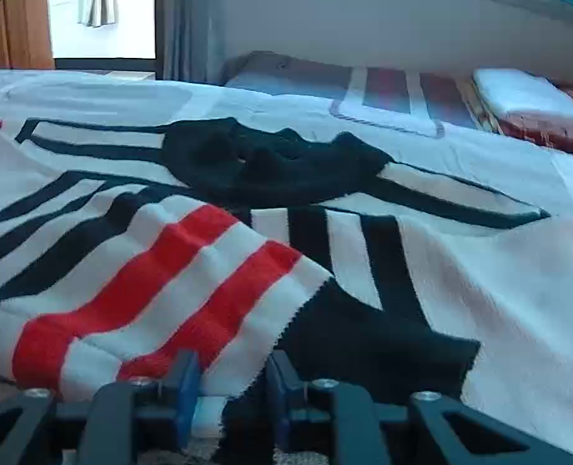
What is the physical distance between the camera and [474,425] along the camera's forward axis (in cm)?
7.9

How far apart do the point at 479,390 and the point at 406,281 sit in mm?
67

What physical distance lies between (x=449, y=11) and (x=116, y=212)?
72.21 inches

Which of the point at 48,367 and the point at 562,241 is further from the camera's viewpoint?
the point at 562,241

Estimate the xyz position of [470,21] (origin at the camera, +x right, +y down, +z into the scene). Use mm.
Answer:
(757, -852, 1653)

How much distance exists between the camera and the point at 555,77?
167.1 cm

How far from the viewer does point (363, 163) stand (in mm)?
320

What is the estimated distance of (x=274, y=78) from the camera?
1547mm

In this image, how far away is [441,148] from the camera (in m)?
0.379

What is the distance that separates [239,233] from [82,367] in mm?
93

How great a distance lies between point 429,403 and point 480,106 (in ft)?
5.098

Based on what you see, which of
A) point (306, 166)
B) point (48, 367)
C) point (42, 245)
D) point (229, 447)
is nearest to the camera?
point (229, 447)

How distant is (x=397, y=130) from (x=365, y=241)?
0.637 ft

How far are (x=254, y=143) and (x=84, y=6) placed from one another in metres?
3.555

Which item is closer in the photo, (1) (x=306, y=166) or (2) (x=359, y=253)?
(2) (x=359, y=253)

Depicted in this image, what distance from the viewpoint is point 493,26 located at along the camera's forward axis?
1.643m

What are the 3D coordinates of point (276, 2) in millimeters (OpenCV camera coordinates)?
(-23, -924, 1727)

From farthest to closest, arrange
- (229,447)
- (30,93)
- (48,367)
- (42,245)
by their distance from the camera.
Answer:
(30,93) → (42,245) → (48,367) → (229,447)

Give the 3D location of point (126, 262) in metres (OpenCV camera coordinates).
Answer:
(-0.069, 0.013, 0.195)

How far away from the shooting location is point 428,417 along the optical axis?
81mm

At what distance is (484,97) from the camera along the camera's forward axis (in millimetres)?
1330

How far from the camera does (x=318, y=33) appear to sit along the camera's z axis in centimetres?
176.9

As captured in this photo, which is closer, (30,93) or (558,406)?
(558,406)
